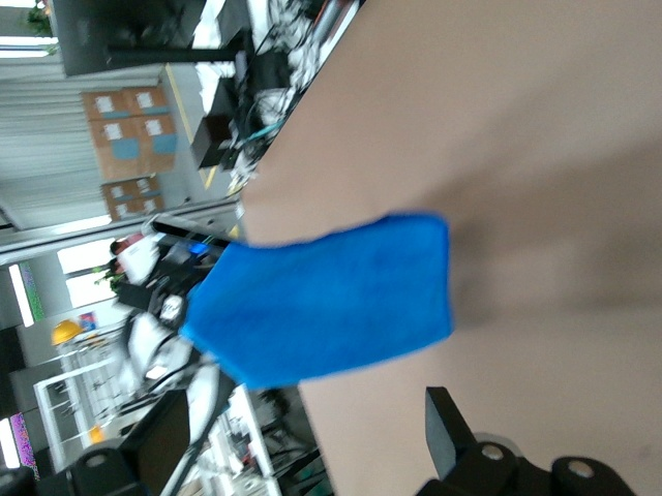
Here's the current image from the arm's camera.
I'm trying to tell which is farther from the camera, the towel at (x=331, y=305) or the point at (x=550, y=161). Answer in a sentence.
The point at (x=550, y=161) sits farther back.
